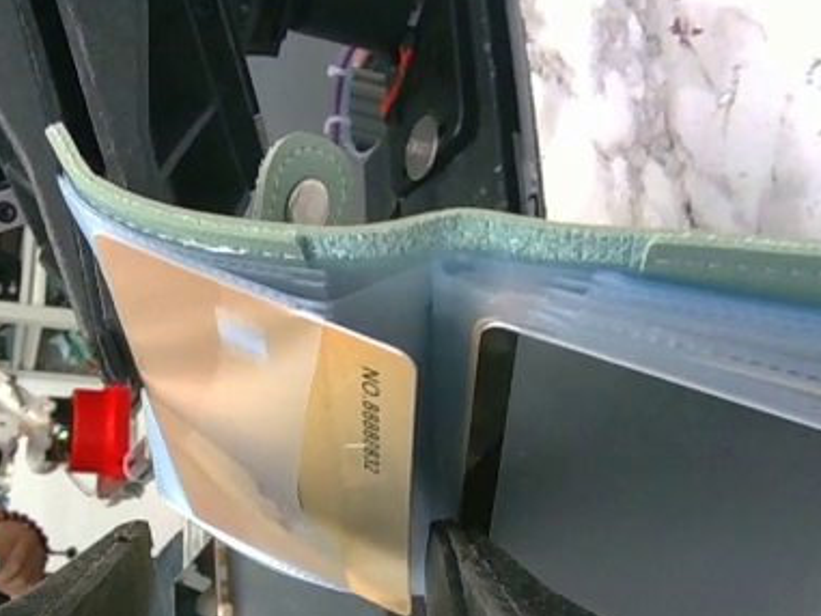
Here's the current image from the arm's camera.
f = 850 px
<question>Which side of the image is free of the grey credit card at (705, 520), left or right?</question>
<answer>left</answer>
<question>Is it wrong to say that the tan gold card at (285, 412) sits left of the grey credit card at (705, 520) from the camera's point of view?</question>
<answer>no</answer>
